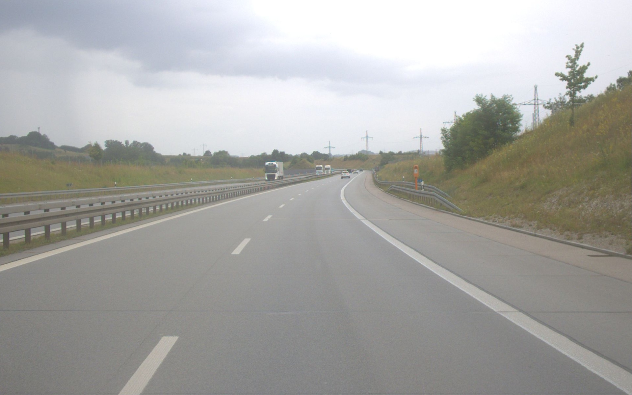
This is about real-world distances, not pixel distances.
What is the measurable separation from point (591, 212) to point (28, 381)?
26.3 meters

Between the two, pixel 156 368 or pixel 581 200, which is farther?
pixel 581 200

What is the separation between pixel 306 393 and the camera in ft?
26.5

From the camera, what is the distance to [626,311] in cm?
1330

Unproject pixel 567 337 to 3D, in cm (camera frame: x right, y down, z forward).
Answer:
(246, 139, 1092)

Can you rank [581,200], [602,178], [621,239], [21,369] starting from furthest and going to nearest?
1. [602,178]
2. [581,200]
3. [621,239]
4. [21,369]

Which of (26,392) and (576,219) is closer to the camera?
(26,392)

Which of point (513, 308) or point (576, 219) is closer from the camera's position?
point (513, 308)

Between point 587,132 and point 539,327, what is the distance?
160 ft

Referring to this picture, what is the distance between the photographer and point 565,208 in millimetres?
35885

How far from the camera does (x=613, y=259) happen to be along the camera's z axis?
71.1 feet

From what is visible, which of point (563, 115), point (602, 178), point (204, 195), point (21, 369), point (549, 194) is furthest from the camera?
point (563, 115)

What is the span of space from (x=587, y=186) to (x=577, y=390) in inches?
1209

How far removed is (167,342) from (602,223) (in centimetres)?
2109

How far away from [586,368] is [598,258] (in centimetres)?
1295

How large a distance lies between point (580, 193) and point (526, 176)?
19477mm

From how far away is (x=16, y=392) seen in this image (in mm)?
7925

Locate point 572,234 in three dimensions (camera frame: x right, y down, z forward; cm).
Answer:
(652, 104, 2841)

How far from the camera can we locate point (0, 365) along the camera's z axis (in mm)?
9169

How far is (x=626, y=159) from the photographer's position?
3773 centimetres

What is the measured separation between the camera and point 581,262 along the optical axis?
2090cm

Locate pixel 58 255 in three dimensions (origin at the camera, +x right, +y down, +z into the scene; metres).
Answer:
(-4.90, 1.18, 21.61)

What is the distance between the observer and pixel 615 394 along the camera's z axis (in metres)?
8.04
